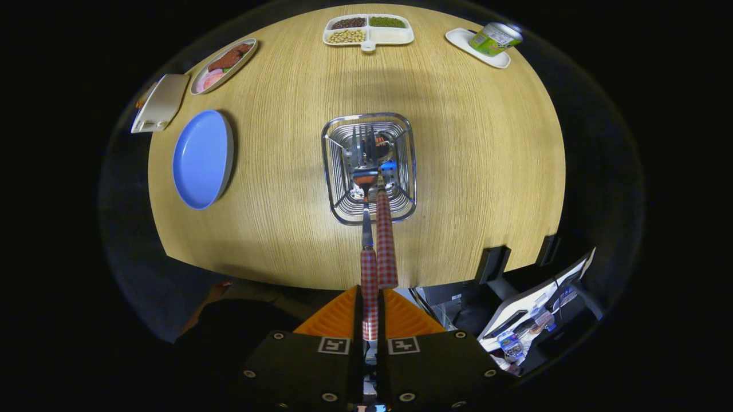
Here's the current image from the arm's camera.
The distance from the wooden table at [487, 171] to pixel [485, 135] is 0.063 m.
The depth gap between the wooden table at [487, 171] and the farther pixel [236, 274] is 0.085 m.
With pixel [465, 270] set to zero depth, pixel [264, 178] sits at -0.042 m.
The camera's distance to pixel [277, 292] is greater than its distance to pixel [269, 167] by 0.062 m.
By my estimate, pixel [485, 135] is 0.217 m from the camera.
